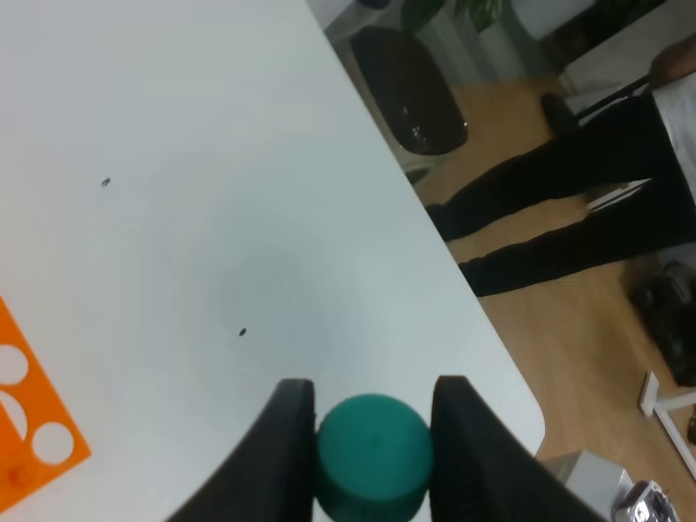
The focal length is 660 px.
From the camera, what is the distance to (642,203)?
1.50 meters

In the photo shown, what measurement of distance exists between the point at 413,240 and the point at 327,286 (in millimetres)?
155

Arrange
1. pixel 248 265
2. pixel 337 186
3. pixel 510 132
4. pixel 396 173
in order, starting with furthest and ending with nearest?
1. pixel 510 132
2. pixel 396 173
3. pixel 337 186
4. pixel 248 265

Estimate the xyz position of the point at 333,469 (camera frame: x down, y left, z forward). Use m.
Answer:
(0.033, 0.003, 0.107)

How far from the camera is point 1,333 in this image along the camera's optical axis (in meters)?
0.27

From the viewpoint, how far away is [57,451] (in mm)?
276

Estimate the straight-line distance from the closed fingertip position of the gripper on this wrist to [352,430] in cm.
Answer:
1.1

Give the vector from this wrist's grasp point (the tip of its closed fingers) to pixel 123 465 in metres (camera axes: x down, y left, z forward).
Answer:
(0.072, 0.120, 0.213)

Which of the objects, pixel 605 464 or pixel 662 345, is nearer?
pixel 605 464

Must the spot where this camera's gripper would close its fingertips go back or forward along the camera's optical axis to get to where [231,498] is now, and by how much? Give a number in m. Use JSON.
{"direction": "back", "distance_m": 0.041}

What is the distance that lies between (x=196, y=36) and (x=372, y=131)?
0.21 meters

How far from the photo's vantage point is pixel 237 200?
0.48 m

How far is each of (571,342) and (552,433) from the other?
579 millimetres

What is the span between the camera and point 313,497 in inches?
4.59

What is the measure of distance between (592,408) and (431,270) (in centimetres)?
234.7

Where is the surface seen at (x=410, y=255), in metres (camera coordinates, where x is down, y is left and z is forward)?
(-0.010, -0.054, 0.628)

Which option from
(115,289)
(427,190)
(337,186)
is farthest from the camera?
(427,190)

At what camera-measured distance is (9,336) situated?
0.27 m

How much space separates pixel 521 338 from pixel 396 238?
2.02m

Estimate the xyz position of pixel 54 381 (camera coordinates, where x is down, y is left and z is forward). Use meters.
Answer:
(0.057, 0.148, 0.330)

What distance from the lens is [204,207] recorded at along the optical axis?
0.45 metres

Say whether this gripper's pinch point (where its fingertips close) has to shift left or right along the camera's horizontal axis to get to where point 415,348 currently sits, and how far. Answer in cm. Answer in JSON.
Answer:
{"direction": "right", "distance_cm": 5.0}

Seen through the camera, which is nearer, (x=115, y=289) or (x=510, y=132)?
(x=115, y=289)

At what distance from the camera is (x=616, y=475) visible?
1.29 metres

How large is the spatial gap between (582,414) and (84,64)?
2.57m

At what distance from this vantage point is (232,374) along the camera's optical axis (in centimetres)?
41.1

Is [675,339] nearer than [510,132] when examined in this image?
No
